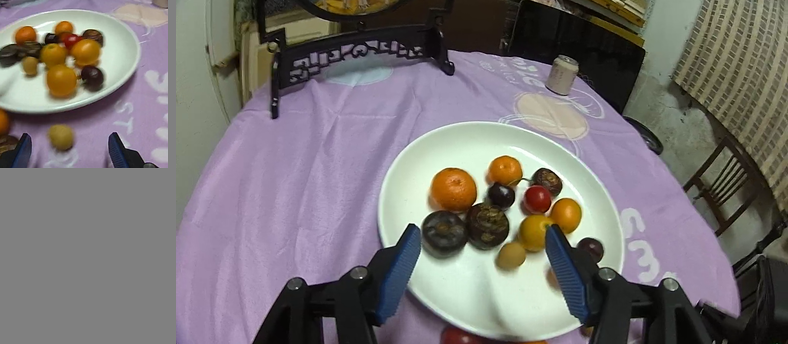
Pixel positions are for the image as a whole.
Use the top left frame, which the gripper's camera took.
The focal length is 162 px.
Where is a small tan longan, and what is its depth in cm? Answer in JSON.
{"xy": [30, 65], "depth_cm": 20.7}
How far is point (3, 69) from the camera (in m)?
0.24
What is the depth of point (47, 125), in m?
0.17
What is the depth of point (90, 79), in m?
0.18
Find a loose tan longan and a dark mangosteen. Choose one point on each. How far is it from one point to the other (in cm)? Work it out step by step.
Loose tan longan: pixel (60, 136), depth: about 14.3 cm
Dark mangosteen: pixel (5, 146), depth: about 13.9 cm
Difference across the image: about 5.4 cm
Depth difference = 14.3 - 13.9 = 0.4 cm
Total distance = sqrt(difference across the image^2 + depth difference^2) = sqrt(5.4^2 + 0.4^2) = 5.4 cm
